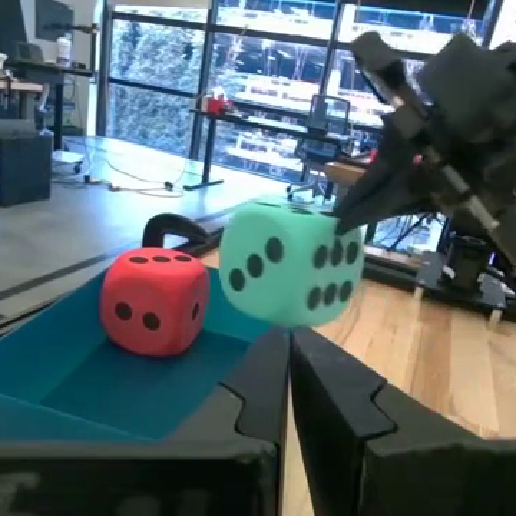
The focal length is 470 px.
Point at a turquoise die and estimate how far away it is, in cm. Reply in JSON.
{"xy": [291, 264], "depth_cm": 30.6}
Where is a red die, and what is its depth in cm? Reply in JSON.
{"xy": [155, 298], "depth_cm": 39.7}
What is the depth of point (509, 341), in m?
0.587
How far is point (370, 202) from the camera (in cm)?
30.9
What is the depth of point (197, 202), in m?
4.123
